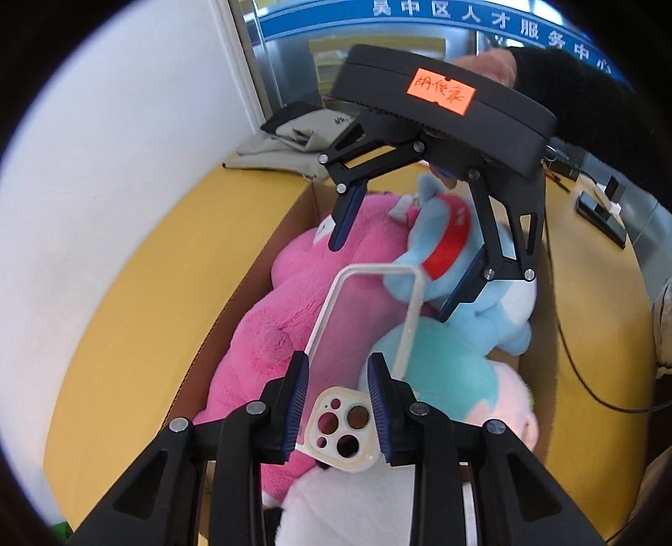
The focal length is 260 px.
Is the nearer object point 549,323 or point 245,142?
point 549,323

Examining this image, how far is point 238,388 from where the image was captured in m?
0.21

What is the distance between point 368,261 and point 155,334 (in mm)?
383

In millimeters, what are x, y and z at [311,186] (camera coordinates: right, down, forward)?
(-40, -156, 366)

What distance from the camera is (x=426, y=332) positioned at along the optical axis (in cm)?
17.4

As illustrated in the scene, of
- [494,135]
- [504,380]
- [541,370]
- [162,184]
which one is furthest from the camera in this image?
[162,184]

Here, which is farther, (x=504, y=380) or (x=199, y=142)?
(x=199, y=142)

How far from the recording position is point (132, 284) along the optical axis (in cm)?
44.9

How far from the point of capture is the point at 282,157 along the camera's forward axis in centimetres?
54.4

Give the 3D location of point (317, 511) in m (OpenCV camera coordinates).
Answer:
(-0.014, 0.155, 0.131)

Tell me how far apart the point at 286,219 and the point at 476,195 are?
0.27 meters

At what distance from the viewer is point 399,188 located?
470 millimetres

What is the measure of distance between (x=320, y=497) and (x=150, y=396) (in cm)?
33.0

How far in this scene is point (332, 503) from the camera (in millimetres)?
131

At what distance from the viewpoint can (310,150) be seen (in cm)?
52.6

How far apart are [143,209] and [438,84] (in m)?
0.70

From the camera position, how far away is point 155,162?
47.7 cm
